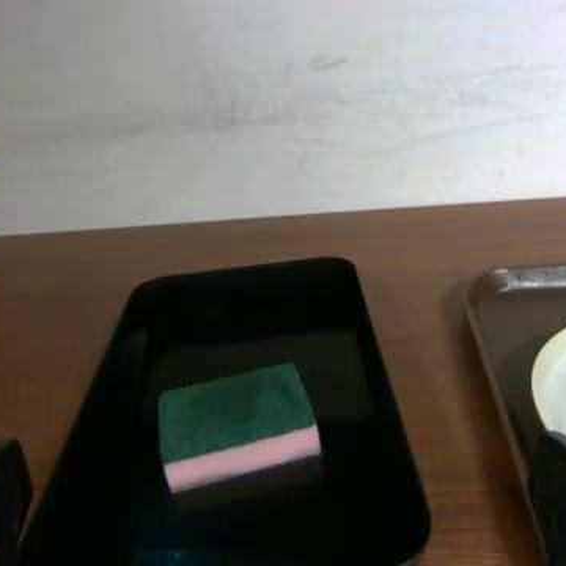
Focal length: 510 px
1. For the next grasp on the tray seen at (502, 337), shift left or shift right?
The answer is right.
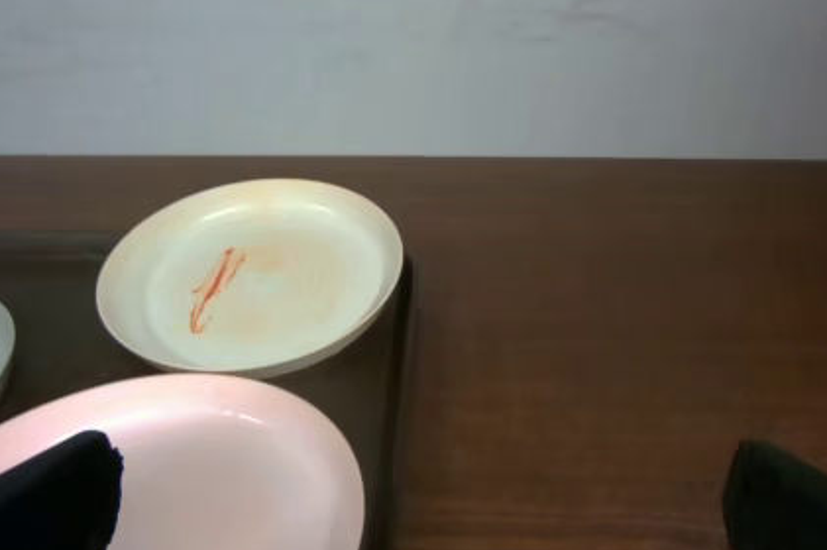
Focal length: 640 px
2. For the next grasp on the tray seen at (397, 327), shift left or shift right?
The answer is left.
